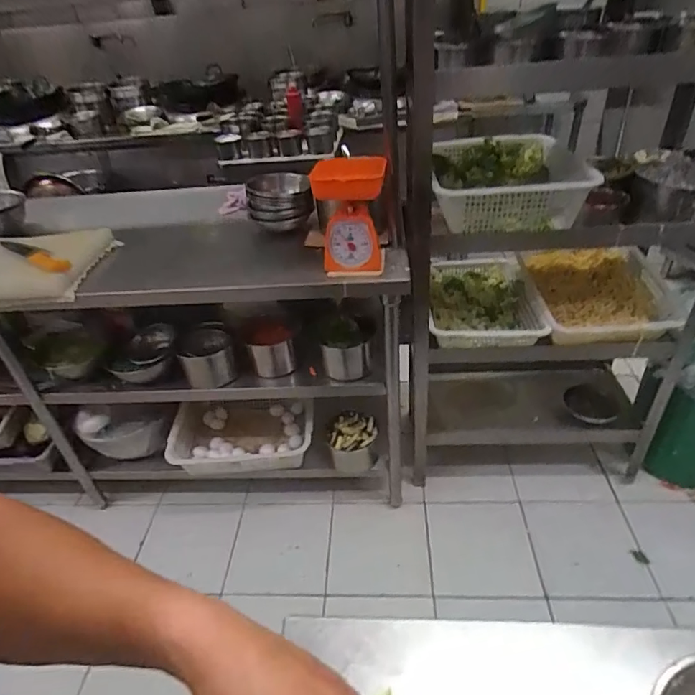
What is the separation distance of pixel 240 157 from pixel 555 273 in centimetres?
152.1

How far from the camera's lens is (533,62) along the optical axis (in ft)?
2.874

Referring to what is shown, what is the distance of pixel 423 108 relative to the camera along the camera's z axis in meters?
0.951

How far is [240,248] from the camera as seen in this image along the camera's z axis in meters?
1.327

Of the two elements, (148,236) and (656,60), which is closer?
(656,60)

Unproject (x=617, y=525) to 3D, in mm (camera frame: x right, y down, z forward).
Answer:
(836, 549, 1470)

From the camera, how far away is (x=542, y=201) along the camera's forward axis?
1.030 meters

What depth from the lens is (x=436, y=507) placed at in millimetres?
1576

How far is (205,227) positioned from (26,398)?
29.09 inches

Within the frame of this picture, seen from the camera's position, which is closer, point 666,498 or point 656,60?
point 656,60

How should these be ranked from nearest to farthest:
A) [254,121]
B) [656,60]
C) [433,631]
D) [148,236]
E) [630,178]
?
[433,631], [656,60], [630,178], [148,236], [254,121]

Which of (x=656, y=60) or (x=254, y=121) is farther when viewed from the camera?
(x=254, y=121)

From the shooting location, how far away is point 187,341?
1.424 metres

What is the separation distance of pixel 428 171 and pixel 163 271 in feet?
2.539

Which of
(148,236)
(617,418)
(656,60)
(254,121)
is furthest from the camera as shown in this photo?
(254,121)

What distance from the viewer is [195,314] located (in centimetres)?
142.9

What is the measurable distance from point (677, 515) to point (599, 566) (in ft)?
1.100

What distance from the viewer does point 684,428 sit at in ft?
4.653

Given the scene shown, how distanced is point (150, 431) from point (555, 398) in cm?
135.3

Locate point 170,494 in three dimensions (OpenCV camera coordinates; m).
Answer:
(-0.610, 0.506, 1.638)

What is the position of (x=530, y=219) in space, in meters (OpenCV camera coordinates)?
(0.414, -0.289, 1.072)

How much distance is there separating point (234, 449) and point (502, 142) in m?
1.186

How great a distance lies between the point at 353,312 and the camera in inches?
52.97
